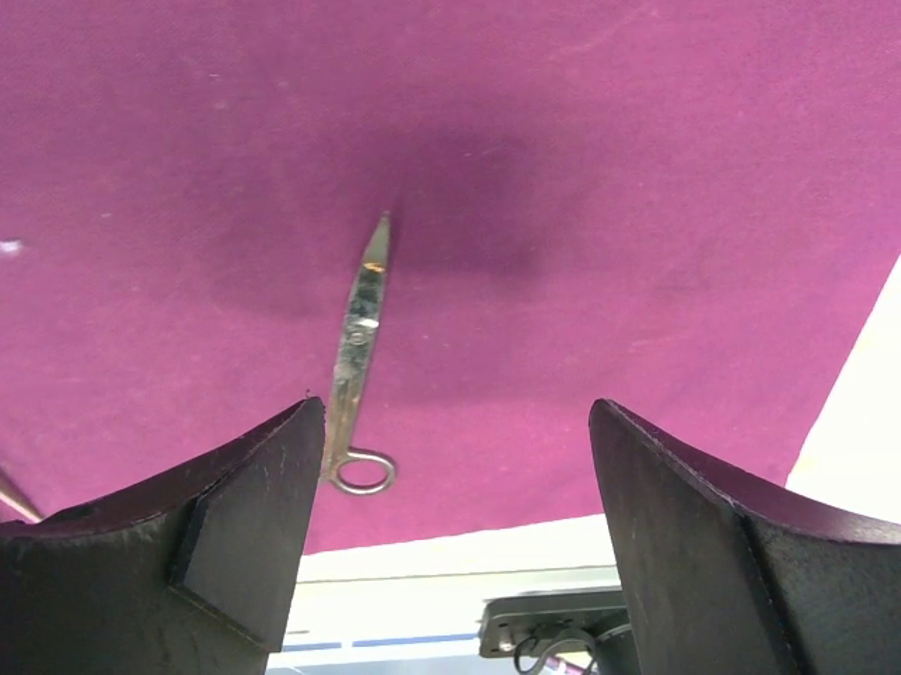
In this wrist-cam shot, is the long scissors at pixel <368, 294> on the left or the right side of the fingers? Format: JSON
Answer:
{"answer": "left"}
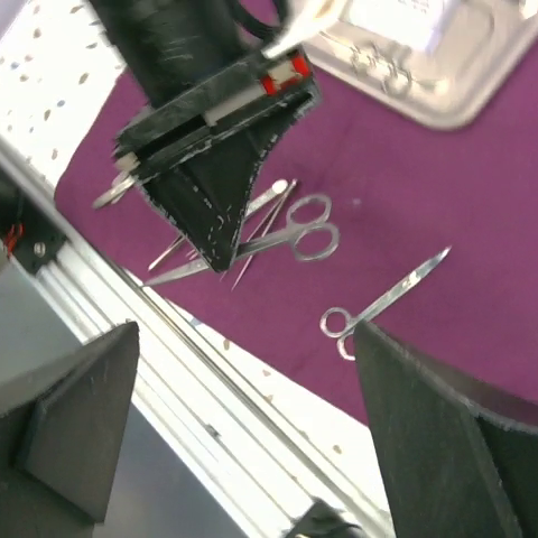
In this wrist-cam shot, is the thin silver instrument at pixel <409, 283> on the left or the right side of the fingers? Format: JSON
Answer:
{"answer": "right"}
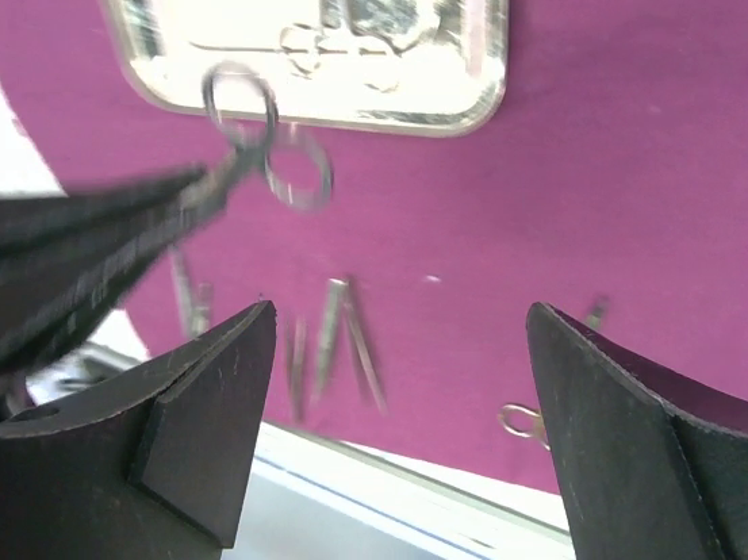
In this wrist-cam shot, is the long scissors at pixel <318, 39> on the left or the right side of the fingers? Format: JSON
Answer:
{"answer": "left"}
